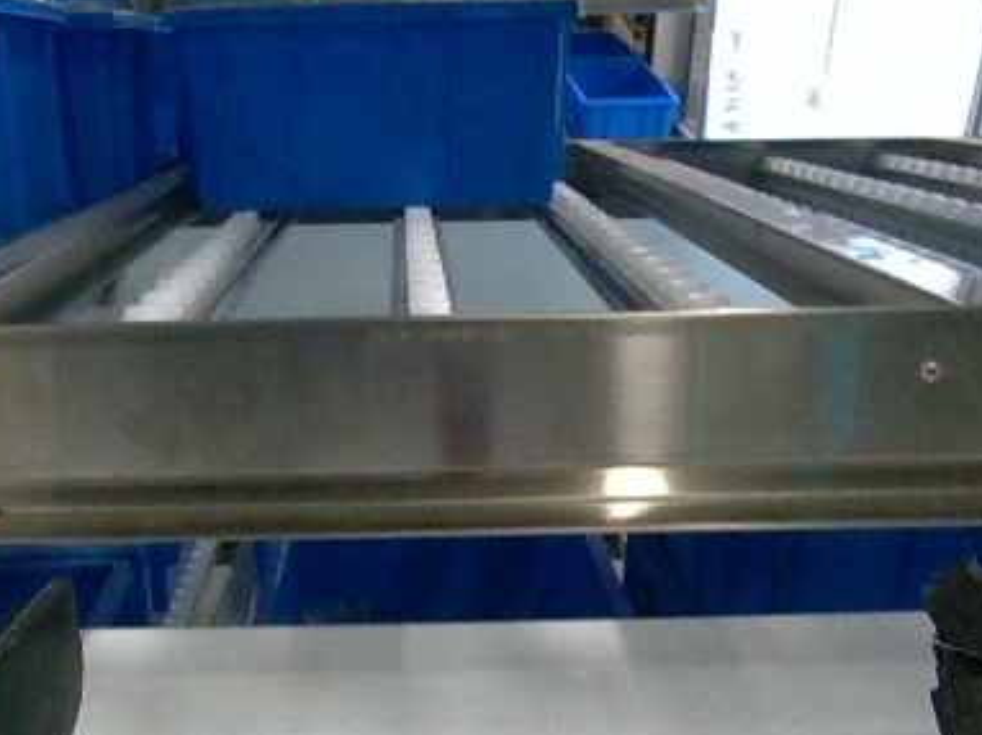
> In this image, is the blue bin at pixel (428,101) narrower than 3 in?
No
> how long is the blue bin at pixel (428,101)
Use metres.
0.317 m
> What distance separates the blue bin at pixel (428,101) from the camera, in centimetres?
88.8 cm
